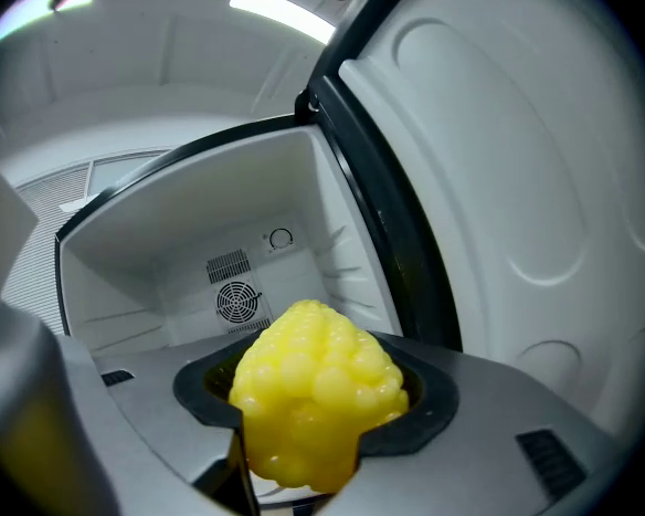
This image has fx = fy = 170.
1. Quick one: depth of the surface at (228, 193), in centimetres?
Relative to the camera, the surface at (228, 193) sits at a depth of 18.7 centimetres.
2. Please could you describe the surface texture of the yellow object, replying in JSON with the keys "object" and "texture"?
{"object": "yellow object", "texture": "bumpy, covered in rounded nubs"}
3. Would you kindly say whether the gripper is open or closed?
The gripper is partly open, with its jaws around a yellow object.
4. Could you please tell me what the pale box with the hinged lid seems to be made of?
It seems to be made of moulded plastic.
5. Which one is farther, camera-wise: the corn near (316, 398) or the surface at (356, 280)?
Of the corn near (316, 398) and the surface at (356, 280), the camera is farther from the surface at (356, 280).
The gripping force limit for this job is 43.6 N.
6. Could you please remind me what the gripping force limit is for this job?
43.6 N
